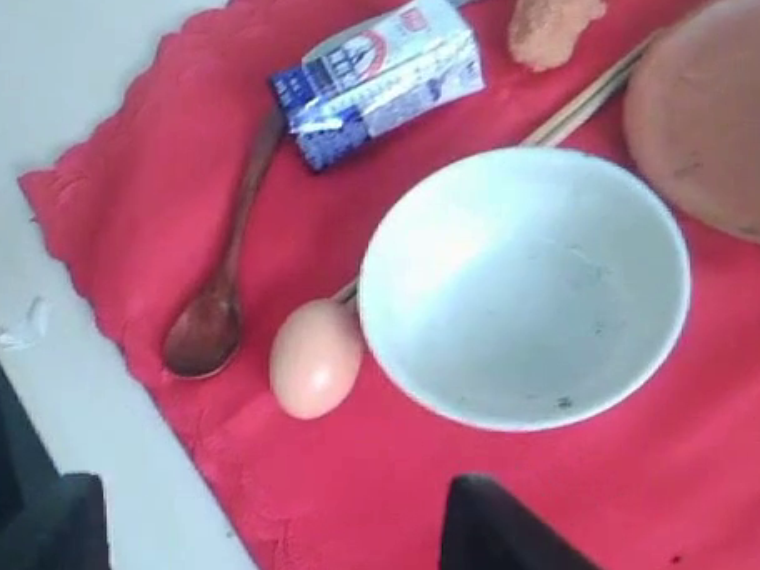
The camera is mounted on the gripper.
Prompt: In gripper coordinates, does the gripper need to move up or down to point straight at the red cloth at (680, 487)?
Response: down

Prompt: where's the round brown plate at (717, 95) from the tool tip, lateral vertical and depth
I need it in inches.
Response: 8.3 right, 1.1 up and 11.5 forward

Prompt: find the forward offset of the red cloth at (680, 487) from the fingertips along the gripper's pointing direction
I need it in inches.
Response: 7.1

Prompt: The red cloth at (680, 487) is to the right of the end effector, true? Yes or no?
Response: Yes.

